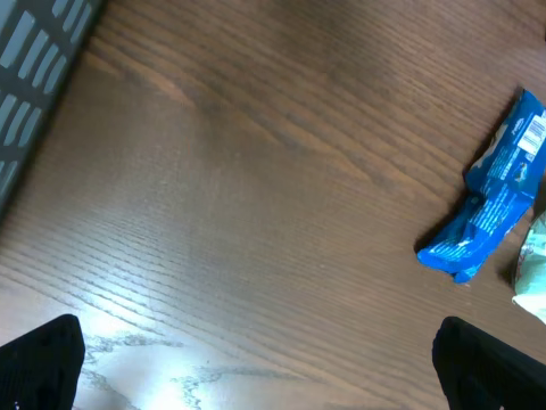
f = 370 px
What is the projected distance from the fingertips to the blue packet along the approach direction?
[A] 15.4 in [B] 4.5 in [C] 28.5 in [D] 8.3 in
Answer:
D
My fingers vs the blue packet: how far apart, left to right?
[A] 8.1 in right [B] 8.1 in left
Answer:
A
